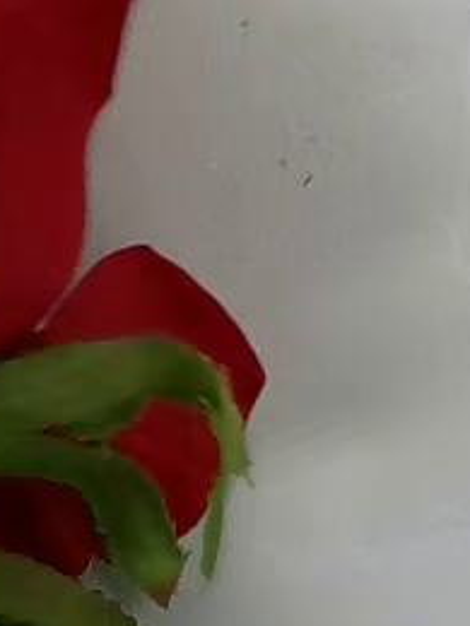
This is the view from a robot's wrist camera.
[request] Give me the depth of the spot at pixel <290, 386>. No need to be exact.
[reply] Roughly 116 millimeters.
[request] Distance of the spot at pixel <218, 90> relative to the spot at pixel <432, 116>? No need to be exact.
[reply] Roughly 25 millimeters.
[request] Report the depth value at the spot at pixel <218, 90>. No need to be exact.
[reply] Roughly 113 millimeters.
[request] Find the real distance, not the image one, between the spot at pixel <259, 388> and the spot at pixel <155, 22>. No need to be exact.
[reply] Roughly 46 millimeters.
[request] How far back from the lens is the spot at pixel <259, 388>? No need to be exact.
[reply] Roughly 115 millimeters.
